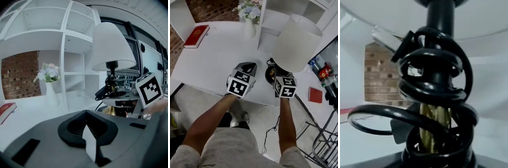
Question: Guess how far the spot at pixel <358, 69> is from the lens.
Answer: 83.4 cm

Question: Guess how far the spot at pixel <344, 160> is from the lens.
Answer: 27.8 cm

Question: Guess how far the spot at pixel <342, 48> is from the lens.
Answer: 73.3 cm

